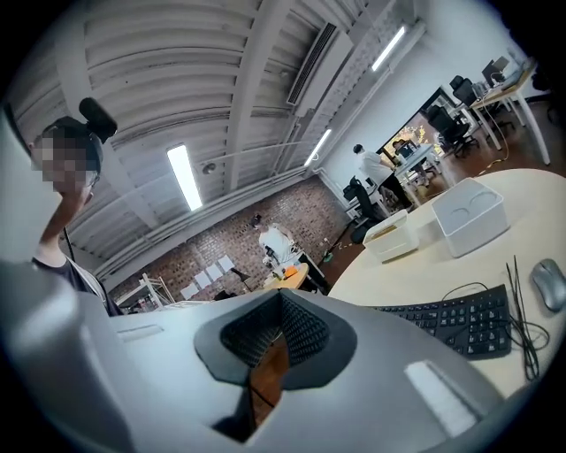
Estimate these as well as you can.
> How far does the camera sit from point column 271, row 153 (m)? Round it. Just the number.
3.0
> Estimate the camera's range to point column 170, row 222. In m, please. Round it. Just the number.
2.0
> What distance separates point column 242, row 275 from the camera (m)? Round it. Just the number.
1.6
> Point column 271, row 153 is how far from point column 327, row 264 (m)? Round it. Just the number.
3.0
